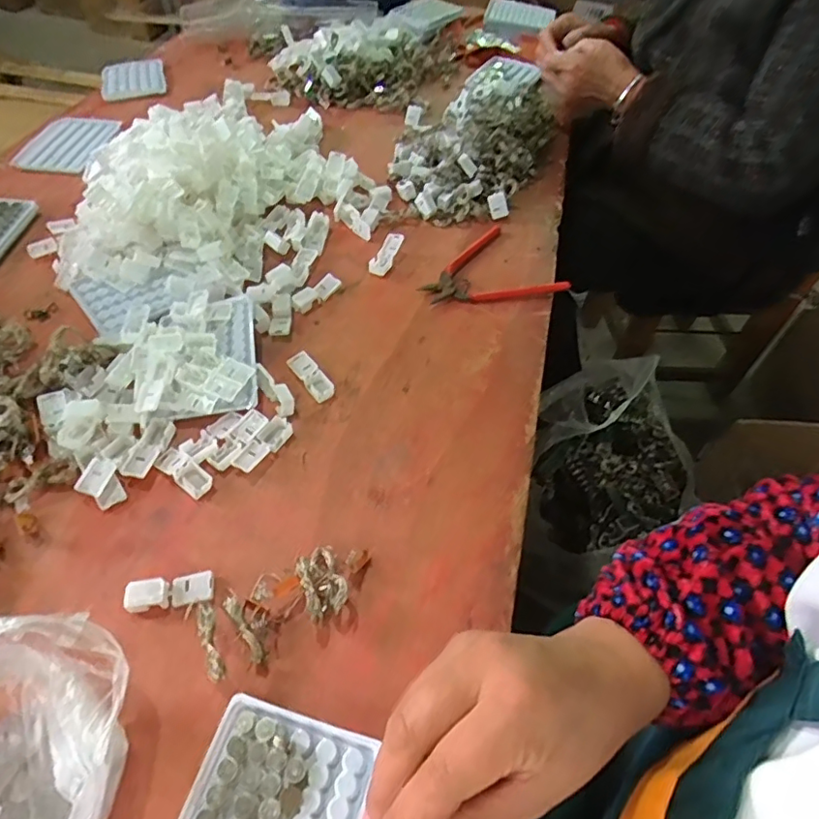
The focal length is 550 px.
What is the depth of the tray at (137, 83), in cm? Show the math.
Opposite edges: (100, 85), (165, 76)
Real span parallel to the image plane: about 10.1 cm
Span in the image = sqrt((165 - 100)^2 + (85 - 76)^2) = 66 px
Depth = focal length * real span / span in the image = 550 * 10.1 / 66 = 84.2 cm
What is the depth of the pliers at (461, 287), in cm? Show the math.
Opposite edges: (431, 296), (569, 283)
Real span parallel to the image plane: about 14.8 cm
Span in the image = sqrt((569 - 431)^2 + (296 - 283)^2) = 139 px
Depth = focal length * real span / span in the image = 550 * 14.8 / 139 = 58.6 cm
